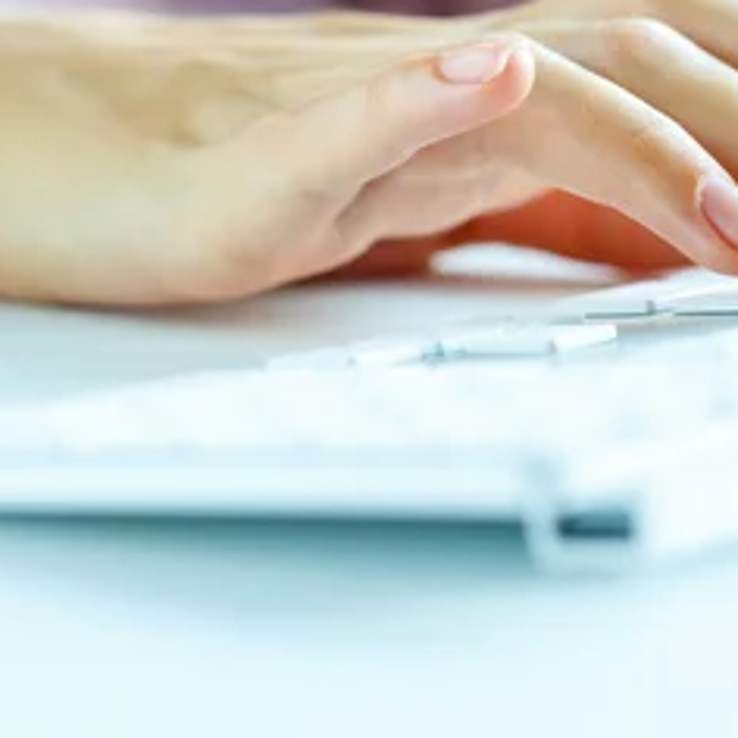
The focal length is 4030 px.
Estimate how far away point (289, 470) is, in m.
0.440
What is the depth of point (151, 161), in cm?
55.1
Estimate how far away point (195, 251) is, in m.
0.541
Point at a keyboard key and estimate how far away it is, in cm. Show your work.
Location: (520, 342)
Edges: (439, 345), (614, 336)
Size in pixels = sqrt((614 - 439)^2 + (345 - 336)^2) = 175 px
Real size: about 2.1 cm
Distance from the camera = focal length * real size / size in pixels = 4030 * 2.1 / 175 = 48.4 cm
